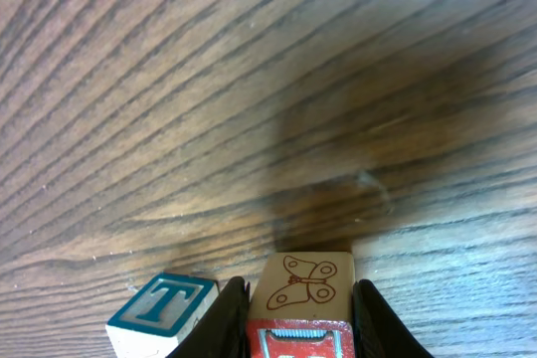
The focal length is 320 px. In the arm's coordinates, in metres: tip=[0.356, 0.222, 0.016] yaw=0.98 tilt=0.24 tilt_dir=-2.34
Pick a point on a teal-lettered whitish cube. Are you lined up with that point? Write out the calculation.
Teal-lettered whitish cube: at (152, 323)
Going straight down, the gripper lands at: (311, 296)
Error right in the picture ≈ -0.058 m
Error up in the picture ≈ -0.025 m
Picture right, in the arm's axes = (cos(yaw), sin(yaw)) = (cos(0.98), sin(0.98)) = (0.557, 0.830)
Picture up, in the arm's axes = (-sin(yaw), cos(yaw)) = (-0.830, 0.557)
Move = error right · picture right + error up · picture up = -0.058 · (0.557, 0.830) + (-0.025) · (-0.830, 0.557) = (-0.012, -0.062) m
Target = tip + move = (0.356, 0.222) + (-0.012, -0.062) = (0.344, 0.160) m
Length of the move = √((-0.012)² + (-0.062)²) = 0.063 m
Lined up (within 0.02 m)? 0.063 ≥ 0.02, so no
